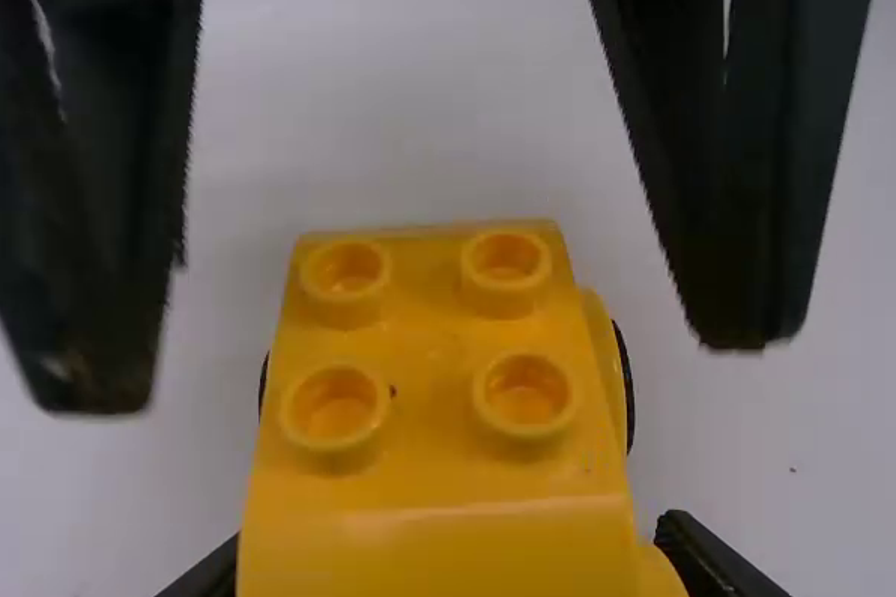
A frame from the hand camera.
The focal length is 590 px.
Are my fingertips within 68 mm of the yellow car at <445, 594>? Yes.
